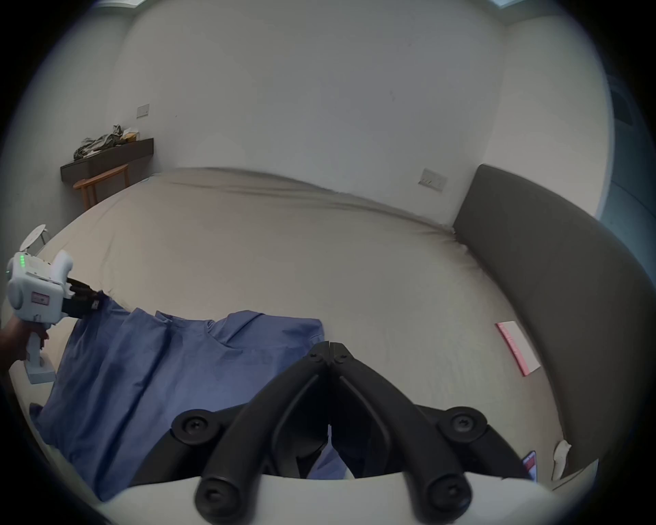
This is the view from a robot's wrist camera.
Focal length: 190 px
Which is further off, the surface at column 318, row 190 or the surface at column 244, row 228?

The surface at column 318, row 190

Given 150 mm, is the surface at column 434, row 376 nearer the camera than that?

No

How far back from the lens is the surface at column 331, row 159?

999 mm

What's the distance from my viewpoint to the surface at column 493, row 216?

741 mm

